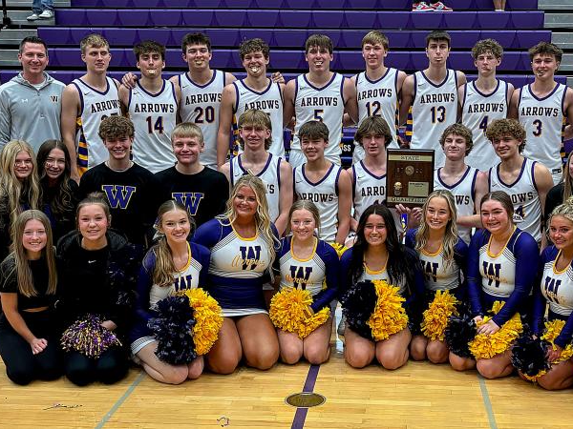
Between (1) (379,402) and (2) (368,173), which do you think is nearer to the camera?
(1) (379,402)

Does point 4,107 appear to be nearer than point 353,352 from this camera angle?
No

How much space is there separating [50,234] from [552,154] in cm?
318

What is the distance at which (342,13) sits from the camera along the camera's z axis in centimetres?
935

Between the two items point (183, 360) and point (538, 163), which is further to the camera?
point (538, 163)

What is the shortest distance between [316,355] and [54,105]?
234 cm

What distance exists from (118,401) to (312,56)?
2627mm

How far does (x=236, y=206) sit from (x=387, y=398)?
125cm

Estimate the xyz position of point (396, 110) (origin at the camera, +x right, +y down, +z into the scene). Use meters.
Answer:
(0.77, -0.73, 5.09)

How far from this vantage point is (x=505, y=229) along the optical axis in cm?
364

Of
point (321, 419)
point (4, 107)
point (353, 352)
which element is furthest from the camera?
point (4, 107)

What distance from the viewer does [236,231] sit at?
387 cm

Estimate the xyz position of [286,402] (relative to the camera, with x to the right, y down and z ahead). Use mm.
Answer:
(3, 849, 3297)

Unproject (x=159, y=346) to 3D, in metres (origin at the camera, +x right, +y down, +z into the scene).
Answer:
(-0.60, 0.63, 3.54)

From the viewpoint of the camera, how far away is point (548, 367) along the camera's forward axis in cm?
333

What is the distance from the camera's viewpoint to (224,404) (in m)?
3.30

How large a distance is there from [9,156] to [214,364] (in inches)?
61.1

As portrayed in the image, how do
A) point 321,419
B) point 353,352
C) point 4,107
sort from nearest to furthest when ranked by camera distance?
point 321,419 → point 353,352 → point 4,107

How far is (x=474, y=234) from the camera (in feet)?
12.4

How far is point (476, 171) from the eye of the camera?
423 centimetres

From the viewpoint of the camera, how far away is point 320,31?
9.19 meters

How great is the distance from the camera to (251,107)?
4876 mm

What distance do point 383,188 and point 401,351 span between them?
3.45 feet
